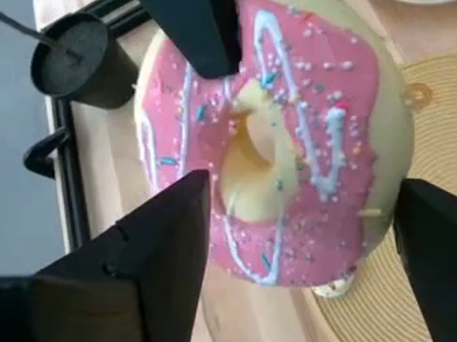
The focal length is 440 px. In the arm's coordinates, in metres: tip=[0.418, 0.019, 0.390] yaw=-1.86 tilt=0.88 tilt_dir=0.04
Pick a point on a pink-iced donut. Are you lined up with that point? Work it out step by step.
Pink-iced donut: pixel (303, 203)
Going straight down, the gripper lands at: (306, 191)
Error right in the image ≈ 0.001 m
Error up in the image ≈ -0.005 m
Image right, in the arm's axes = (cos(yaw), sin(yaw)) = (cos(-1.86), sin(-1.86)) = (-0.285, -0.958)
Image up, in the arm's axes = (-sin(yaw), cos(yaw)) = (0.958, -0.285)
Move = error right * image right + error up * image up = 0.001 * (-0.285, -0.958) + (-0.005) * (0.958, -0.285) = (-0.005, 0.000) m
Goal = tip + move = (0.418, 0.019) + (-0.005, 0.000) = (0.413, 0.019) m
Length of the move = sqrt((-0.005)^2 + 0.000^2) = 0.005 m
Lined up (within 0.02 m)? 0.005 < 0.02, so yes
